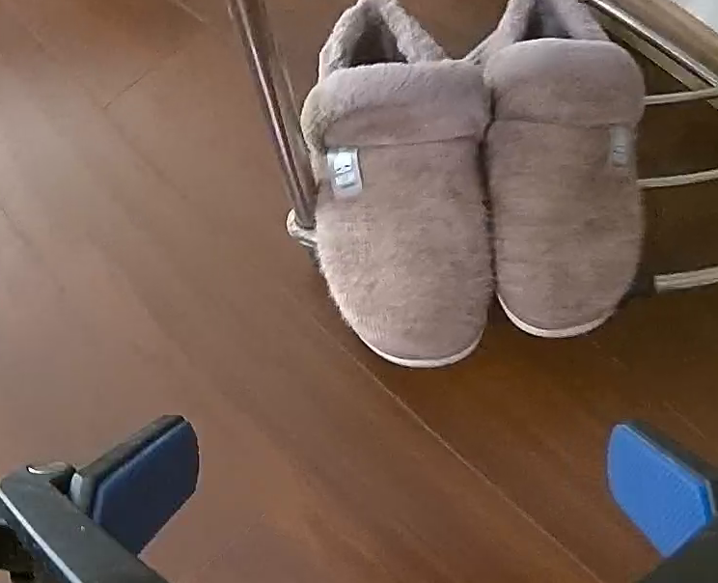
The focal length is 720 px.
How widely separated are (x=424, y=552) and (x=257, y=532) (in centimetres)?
13.0

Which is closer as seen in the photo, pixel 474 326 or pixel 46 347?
pixel 474 326

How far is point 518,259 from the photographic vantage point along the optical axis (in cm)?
48.9

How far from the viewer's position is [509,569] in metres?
0.513

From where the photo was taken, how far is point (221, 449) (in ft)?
1.854

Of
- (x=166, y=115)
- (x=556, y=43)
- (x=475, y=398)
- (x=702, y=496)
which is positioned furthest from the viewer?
(x=166, y=115)

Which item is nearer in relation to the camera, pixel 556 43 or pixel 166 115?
pixel 556 43

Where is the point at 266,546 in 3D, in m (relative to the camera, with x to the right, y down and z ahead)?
(-0.073, 0.198, 0.534)

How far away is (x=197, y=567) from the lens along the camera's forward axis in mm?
532

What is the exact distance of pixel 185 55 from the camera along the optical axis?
71.2 cm

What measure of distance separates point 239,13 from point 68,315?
372 millimetres

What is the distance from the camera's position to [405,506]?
1.764 feet

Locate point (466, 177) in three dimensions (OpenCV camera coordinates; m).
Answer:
(0.073, -0.078, 0.487)

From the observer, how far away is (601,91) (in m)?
0.473

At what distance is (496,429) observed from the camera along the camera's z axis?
55.3 centimetres

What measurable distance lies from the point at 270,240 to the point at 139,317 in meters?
0.134

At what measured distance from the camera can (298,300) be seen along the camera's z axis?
0.605 meters

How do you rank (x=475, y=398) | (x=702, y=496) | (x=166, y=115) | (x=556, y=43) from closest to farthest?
1. (x=702, y=496)
2. (x=556, y=43)
3. (x=475, y=398)
4. (x=166, y=115)

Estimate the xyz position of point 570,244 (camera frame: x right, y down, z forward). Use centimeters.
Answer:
(14.5, -3.2, 48.1)

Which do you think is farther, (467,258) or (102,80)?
(102,80)

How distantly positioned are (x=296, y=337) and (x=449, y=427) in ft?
0.472

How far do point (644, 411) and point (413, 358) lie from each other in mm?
202

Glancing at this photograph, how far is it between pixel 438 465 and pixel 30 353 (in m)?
0.371
